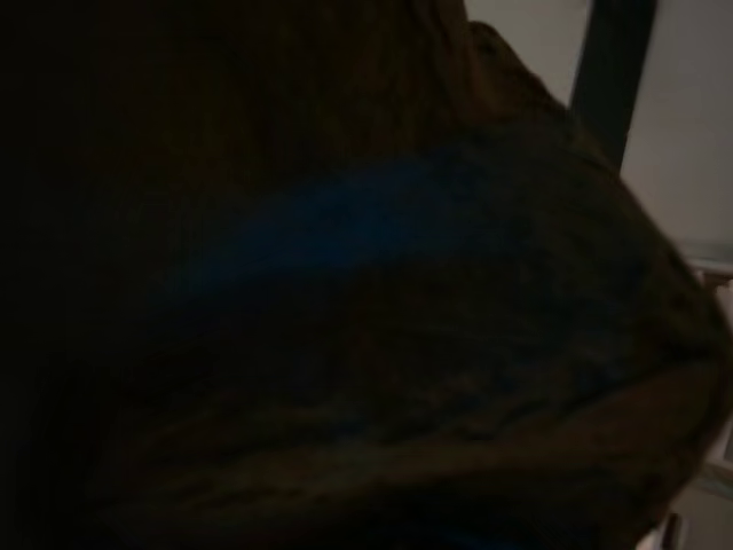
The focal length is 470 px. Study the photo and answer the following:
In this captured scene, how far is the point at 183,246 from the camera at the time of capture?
2.39 inches

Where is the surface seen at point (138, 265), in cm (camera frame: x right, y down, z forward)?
(-2.9, -0.1, 5.9)

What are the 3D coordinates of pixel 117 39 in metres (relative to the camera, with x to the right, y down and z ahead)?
(-0.032, -0.029, 0.058)

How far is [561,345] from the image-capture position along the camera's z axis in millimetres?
69

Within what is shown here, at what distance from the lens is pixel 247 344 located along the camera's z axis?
0.200 ft

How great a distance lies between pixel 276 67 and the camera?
0.205 feet

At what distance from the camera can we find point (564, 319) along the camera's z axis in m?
0.070

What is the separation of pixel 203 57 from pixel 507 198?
0.047 meters

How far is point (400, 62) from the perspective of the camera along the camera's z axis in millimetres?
68

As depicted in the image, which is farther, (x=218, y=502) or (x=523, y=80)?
(x=523, y=80)

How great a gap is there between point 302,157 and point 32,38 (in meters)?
0.040

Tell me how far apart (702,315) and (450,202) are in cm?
4.7

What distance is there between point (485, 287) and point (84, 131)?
5.7 cm

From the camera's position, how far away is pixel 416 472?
64mm

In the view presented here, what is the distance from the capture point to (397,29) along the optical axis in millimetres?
67

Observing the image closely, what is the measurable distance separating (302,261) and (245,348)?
0.014 m

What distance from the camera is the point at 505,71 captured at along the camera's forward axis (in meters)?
0.078

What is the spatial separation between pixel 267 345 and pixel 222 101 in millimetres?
33

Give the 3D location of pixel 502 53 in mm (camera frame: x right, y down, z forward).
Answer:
(22, -38, 79)
